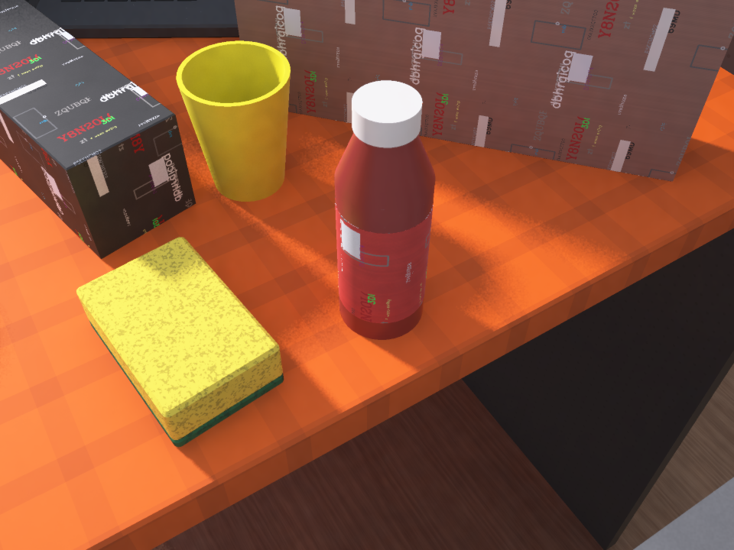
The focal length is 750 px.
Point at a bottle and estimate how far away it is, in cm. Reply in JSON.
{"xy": [384, 212], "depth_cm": 33.7}
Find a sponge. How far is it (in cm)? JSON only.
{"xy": [182, 339], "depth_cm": 37.1}
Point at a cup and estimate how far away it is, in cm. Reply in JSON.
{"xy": [243, 127], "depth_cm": 42.7}
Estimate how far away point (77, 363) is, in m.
0.399
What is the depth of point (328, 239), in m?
0.459
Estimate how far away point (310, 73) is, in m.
0.511
